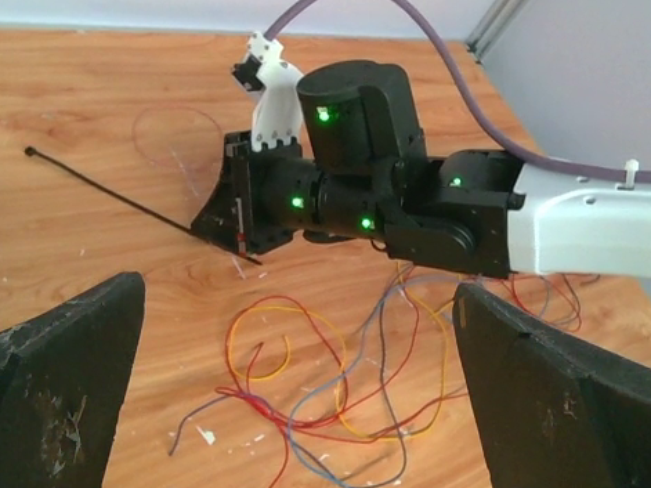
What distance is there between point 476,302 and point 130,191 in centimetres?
44.8

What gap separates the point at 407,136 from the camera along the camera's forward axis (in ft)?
1.15

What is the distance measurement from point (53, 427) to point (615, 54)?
90.1 centimetres

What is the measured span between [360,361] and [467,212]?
0.23m

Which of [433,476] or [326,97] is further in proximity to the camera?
[433,476]

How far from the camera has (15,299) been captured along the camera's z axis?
16.55 inches

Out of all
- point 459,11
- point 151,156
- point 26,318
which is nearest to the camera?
point 26,318

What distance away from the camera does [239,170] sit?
1.350 feet

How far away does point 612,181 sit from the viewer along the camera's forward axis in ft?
1.03

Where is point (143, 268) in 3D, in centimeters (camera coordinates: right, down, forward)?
(-16.4, 2.2, 47.8)

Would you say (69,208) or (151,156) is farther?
(151,156)

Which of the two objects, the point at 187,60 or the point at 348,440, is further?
the point at 187,60

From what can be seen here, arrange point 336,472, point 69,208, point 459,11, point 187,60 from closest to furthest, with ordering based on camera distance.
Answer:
point 336,472, point 69,208, point 187,60, point 459,11

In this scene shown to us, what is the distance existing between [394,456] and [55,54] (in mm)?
537

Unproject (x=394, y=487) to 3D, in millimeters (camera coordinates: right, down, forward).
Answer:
(58, 204, 463)

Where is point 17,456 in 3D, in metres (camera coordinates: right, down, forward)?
(-0.049, 0.034, 0.084)

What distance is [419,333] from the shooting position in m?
0.56

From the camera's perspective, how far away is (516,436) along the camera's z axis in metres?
0.11

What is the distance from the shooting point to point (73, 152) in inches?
20.17

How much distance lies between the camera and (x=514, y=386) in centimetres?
10.9

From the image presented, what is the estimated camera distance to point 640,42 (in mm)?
765

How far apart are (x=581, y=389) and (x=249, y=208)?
1.150 feet

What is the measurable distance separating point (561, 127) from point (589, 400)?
0.90 m
